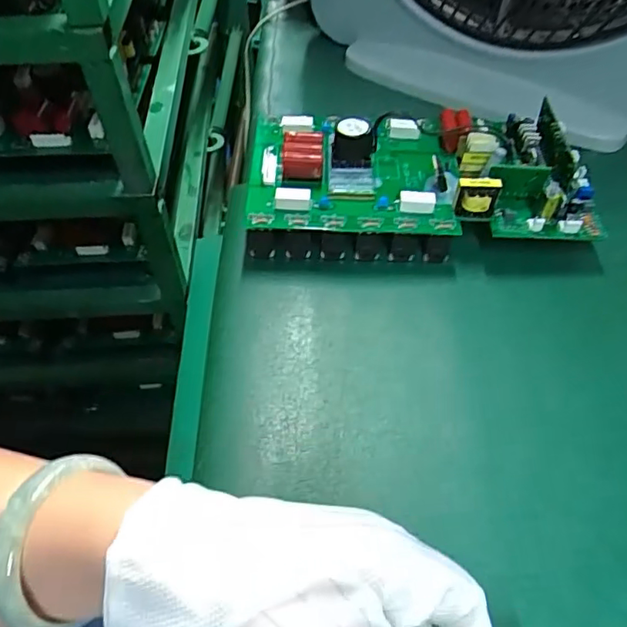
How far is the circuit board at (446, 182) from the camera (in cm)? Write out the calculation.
Edges: (246, 197), (588, 175)
Real size ≈ 23.8 cm
Apparent size = √((588 − 246)² + (197 − 175)²) = 343 px
Focal length ≈ 560 px
Distance = focal length × real size / apparent size = 560 × 23.8 / 343 = 38.9 cm
